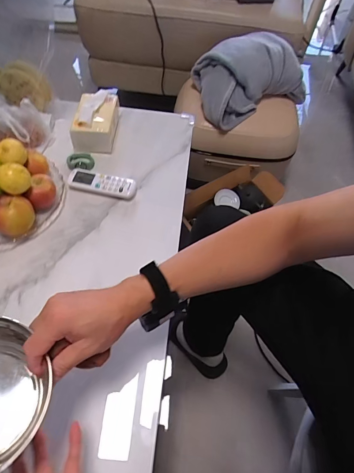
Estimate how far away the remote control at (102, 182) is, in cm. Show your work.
Edge pixels: (68, 177), (136, 191)
True size across the view: about 14.6 cm
Size in the image = sqrt((136 - 68)^2 + (191 - 177)^2) = 69 px
Focal length: about 320 px
Depth = focal length * true size / size in the image = 320 * 14.6 / 69 = 67.7 cm
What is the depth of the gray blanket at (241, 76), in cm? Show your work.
Edge pixels: (201, 101), (300, 62)
True size across the view: about 33.8 cm
Size in the image = sqrt((300 - 201)^2 + (101 - 62)^2) = 106 px
Depth = focal length * true size / size in the image = 320 * 33.8 / 106 = 102.0 cm
